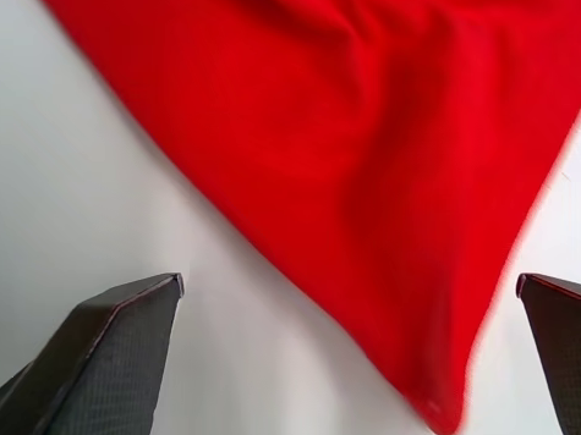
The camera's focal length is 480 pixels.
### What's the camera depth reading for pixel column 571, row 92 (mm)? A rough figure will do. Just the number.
151

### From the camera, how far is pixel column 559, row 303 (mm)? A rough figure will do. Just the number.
81

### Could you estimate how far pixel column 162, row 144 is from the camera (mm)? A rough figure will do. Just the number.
113

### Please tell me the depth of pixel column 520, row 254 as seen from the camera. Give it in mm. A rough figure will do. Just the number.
125

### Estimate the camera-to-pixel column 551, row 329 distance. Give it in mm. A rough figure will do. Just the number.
84

